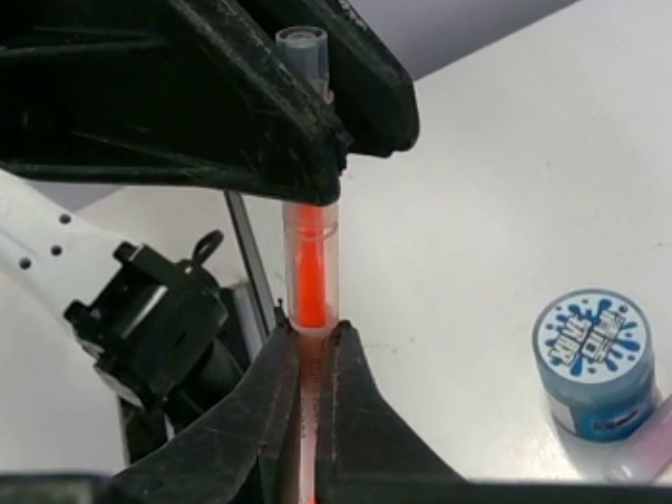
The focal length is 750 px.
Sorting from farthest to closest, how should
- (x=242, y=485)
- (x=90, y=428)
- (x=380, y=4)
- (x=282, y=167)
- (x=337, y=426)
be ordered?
1. (x=380, y=4)
2. (x=90, y=428)
3. (x=282, y=167)
4. (x=337, y=426)
5. (x=242, y=485)

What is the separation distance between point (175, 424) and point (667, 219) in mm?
370

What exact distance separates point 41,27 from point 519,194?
0.488m

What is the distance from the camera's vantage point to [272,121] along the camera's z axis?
4.40 inches

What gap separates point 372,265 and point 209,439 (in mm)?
507

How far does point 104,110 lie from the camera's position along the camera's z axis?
0.140 meters

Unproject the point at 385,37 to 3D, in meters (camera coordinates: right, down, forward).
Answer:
(0.049, -0.210, 0.733)

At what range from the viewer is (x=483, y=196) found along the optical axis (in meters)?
0.598

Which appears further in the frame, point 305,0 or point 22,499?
point 305,0

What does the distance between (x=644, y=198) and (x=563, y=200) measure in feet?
0.188

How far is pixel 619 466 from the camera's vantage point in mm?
426

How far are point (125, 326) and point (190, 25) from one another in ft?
1.156

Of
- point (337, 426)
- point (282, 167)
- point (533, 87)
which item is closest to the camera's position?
point (337, 426)

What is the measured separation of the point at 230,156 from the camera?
12.2 centimetres

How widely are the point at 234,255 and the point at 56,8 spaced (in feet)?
1.731

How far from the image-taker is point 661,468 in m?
0.419

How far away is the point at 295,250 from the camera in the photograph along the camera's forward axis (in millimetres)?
136

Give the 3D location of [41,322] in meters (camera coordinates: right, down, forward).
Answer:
(-0.270, 0.065, 0.691)

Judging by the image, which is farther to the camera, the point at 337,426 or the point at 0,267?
the point at 0,267

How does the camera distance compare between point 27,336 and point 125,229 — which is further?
point 125,229

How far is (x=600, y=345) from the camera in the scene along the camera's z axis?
407 mm

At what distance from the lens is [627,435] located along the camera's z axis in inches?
17.14

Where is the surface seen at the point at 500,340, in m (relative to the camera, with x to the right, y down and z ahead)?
(0.112, 0.060, 0.512)
